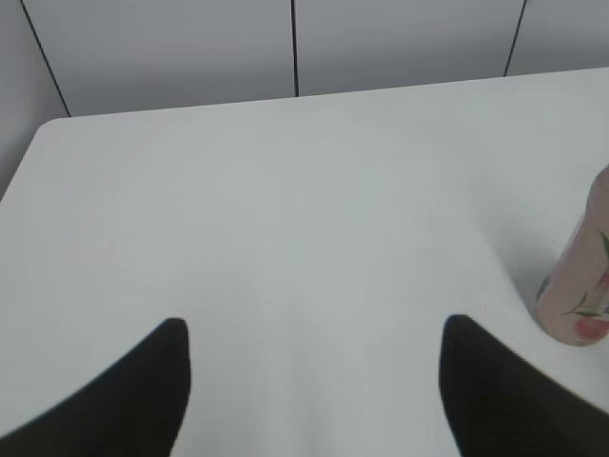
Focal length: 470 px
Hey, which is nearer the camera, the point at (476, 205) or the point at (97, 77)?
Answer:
the point at (476, 205)
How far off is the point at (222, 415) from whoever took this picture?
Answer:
approximately 37.3 centimetres
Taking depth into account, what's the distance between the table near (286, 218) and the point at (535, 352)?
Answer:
approximately 27.7 centimetres
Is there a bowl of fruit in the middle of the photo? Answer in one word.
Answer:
No
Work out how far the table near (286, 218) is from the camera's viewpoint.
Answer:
approximately 53.3 centimetres
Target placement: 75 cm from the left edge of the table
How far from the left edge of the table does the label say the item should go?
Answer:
The label says it should go 75 cm from the left edge of the table.
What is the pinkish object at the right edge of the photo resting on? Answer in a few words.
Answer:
On the white surface
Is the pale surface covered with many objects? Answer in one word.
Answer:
No
